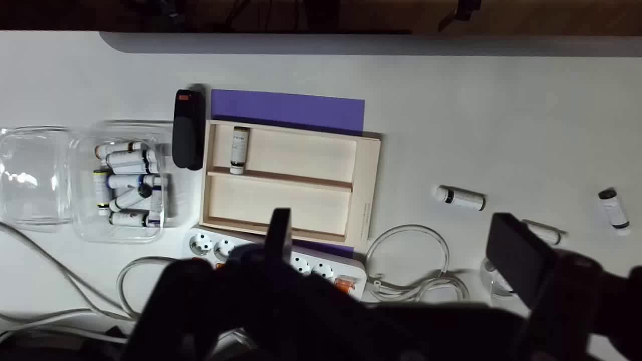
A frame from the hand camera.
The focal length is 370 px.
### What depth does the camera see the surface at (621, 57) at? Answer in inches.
23.5 in

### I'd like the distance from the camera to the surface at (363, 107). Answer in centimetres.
61.2 cm

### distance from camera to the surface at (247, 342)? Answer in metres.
0.676 m

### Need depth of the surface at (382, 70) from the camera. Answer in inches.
23.8 in

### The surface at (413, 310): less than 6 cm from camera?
no

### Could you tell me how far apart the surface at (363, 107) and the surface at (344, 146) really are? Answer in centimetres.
7.2 cm

